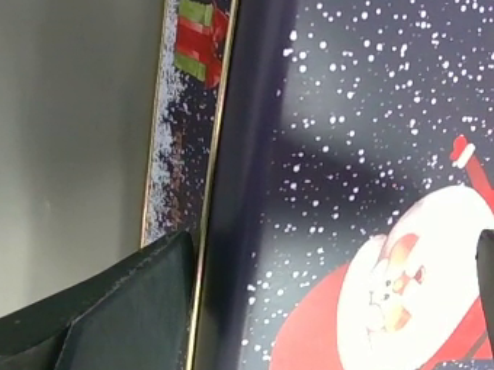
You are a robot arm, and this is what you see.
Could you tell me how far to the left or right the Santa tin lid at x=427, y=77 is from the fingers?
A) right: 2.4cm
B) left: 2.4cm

A)

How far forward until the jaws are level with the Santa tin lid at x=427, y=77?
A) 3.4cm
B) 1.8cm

A)

